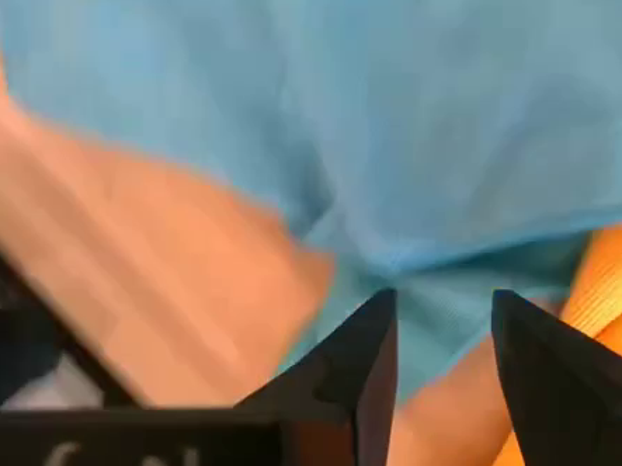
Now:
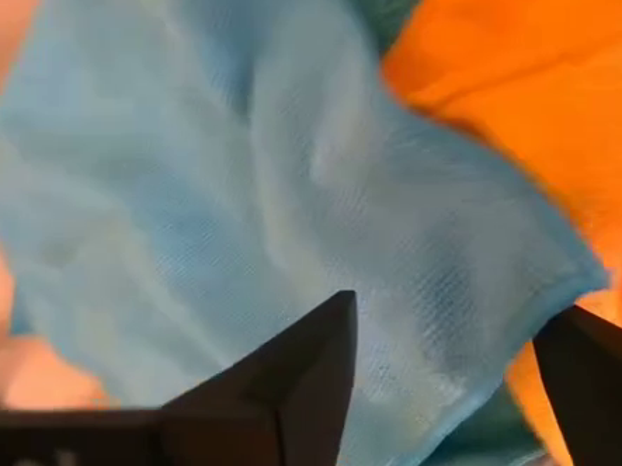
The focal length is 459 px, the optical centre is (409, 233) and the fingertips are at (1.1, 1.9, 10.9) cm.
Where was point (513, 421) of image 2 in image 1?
[563, 263]
